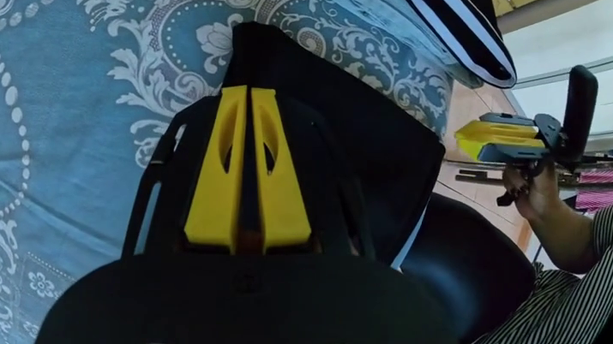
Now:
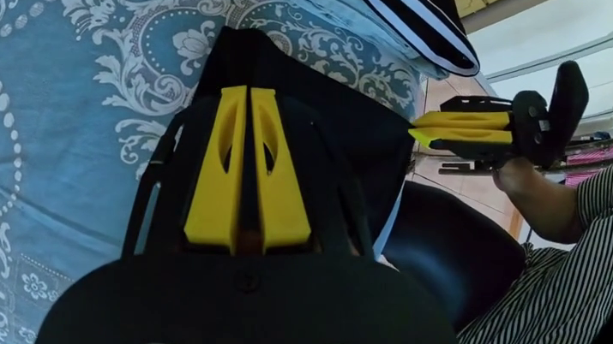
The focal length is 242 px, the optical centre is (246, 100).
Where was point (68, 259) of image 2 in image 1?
[75, 261]
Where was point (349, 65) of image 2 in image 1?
[384, 68]
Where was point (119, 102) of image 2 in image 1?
[135, 100]
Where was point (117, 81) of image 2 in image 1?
[134, 78]
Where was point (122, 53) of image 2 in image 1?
[140, 47]
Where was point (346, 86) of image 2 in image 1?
[380, 91]
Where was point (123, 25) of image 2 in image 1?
[141, 15]
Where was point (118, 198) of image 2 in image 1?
[132, 202]
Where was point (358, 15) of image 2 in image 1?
[398, 15]
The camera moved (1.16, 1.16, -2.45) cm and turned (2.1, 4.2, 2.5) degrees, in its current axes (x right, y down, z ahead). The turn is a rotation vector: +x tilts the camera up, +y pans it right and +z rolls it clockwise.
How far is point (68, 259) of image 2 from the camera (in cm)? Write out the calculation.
In image 1: (75, 261)
Lens distortion: too large to triangulate
Depth: about 19.8 cm
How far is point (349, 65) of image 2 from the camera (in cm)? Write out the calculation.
In image 1: (384, 68)
Lens distortion: too large to triangulate
Depth: about 32.8 cm
